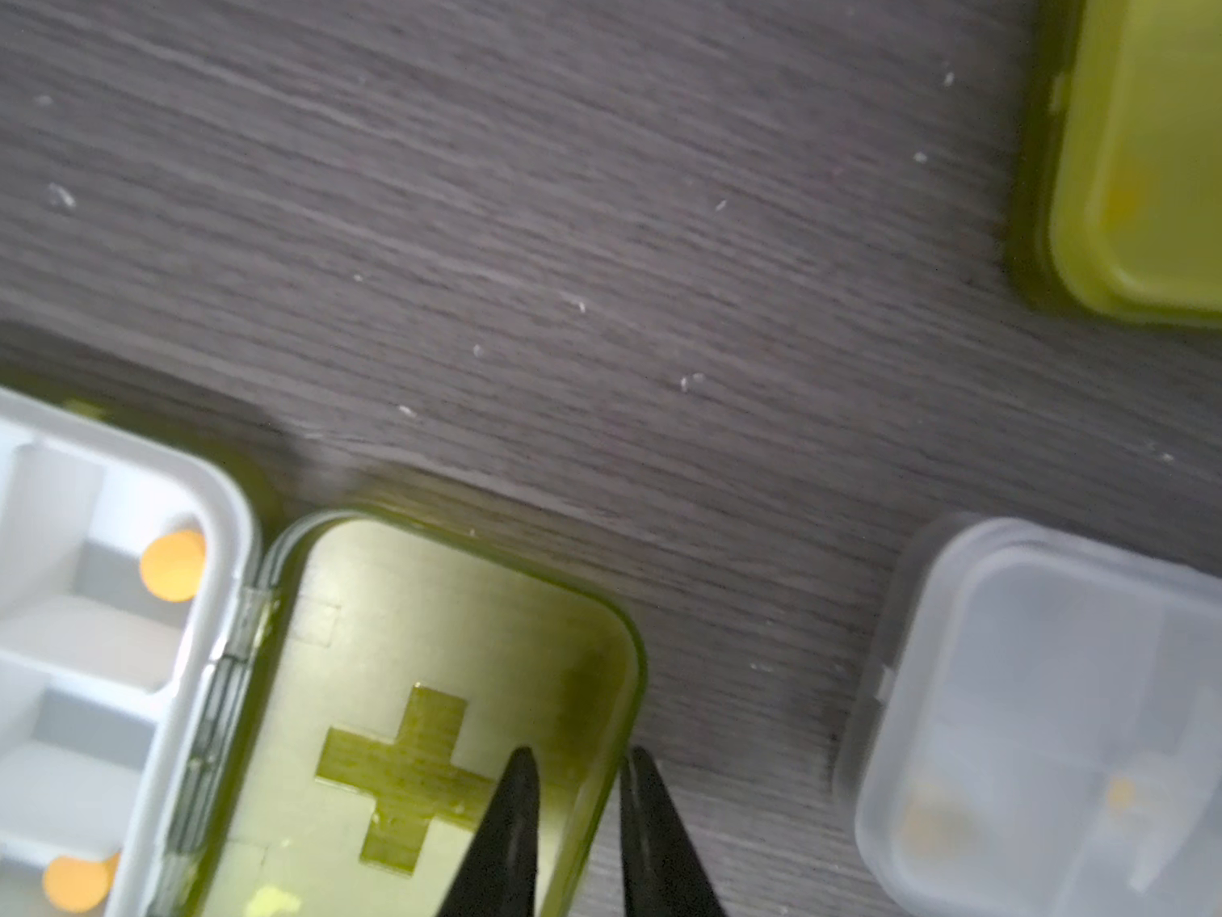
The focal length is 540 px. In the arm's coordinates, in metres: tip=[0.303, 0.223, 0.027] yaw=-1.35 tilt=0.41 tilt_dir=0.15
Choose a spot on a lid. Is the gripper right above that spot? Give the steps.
Lid: pixel (1127, 770)
Where the gripper would land: (601, 771)
Error right in the image ≈ 0.091 m
Error up in the image ≈ 0.001 m
Image right, in the arm's axes = (cos(yaw), sin(yaw)) = (cos(-1.35), sin(-1.35)) = (0.219, -0.976)
Image up, in the arm's axes = (-sin(yaw), cos(yaw)) = (0.976, 0.219)
Move = error right × image right + error up × image up = 0.091 × (0.219, -0.976) + 0.001 × (0.976, 0.219) = (0.021, -0.089) m
Target = tip + move = (0.303, 0.223) + (0.021, -0.089) = (0.324, 0.134) m
Length of the move = √(0.021² + (-0.089)²) = 0.091 m
Lined up (within 0.02 m)? 0.091 ≥ 0.02, so no
